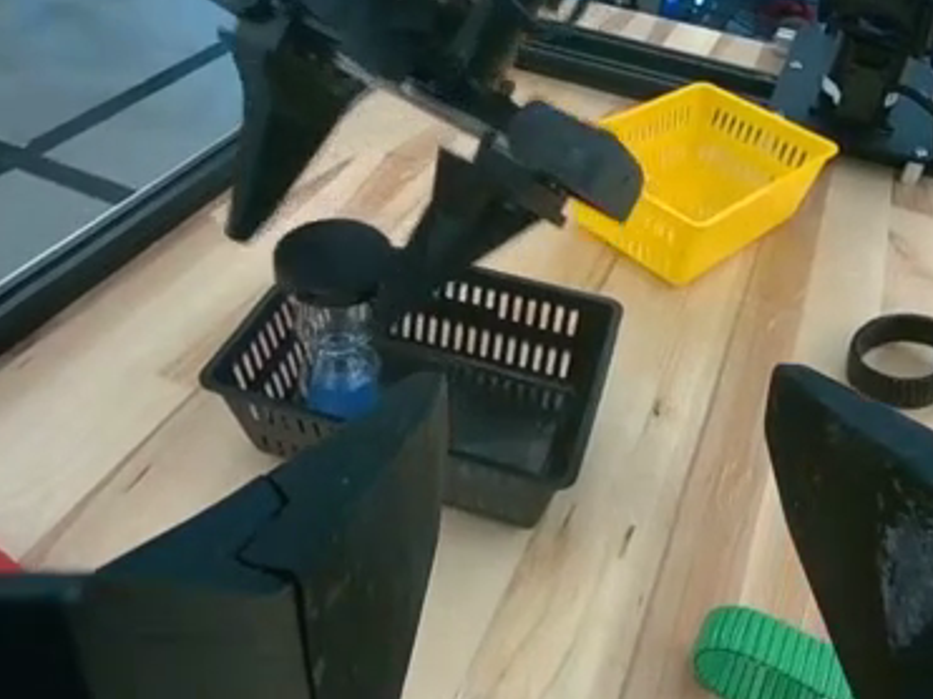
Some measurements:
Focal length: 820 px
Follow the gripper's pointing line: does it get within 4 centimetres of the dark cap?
no
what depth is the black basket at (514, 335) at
Looks like 40.0 centimetres.
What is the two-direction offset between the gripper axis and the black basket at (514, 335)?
It's 2.6 centimetres left and 11.6 centimetres down.
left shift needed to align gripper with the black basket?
yes
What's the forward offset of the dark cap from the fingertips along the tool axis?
About 20.1 centimetres along the axis.
